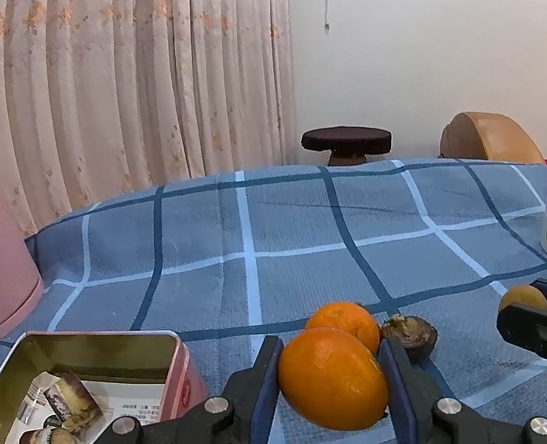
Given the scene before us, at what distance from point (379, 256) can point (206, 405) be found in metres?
0.256

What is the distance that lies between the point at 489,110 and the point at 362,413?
8.690ft

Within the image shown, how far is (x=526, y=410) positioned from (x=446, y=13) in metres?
2.667

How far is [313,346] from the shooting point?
97mm

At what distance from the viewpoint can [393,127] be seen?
2350 mm

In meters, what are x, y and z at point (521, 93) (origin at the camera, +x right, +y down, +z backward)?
(1.838, -1.098, -1.763)

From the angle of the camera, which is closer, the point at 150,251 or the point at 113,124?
the point at 150,251

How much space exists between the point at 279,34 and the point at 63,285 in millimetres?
2351

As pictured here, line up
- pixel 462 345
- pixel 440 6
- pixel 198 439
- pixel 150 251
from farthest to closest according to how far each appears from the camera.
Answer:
pixel 440 6
pixel 150 251
pixel 462 345
pixel 198 439

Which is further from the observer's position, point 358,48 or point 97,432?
point 358,48

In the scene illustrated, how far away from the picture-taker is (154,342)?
0.551ft

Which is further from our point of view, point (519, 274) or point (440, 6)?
point (440, 6)

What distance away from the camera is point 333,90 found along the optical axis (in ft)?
7.865

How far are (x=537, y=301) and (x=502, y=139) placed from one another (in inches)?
53.61

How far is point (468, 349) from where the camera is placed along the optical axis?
0.174 metres

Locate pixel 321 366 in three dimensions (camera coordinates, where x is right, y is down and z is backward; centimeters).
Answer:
(1.4, 4.5, -9.1)

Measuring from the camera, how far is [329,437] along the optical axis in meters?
0.139

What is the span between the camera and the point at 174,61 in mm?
1302

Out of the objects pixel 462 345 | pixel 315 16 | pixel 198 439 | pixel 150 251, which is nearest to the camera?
pixel 198 439

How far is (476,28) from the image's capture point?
173.1 centimetres

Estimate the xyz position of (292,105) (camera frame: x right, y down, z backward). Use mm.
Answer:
(121, -936, -2431)

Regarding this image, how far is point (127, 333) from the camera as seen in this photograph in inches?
6.60

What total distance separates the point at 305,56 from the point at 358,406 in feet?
8.782
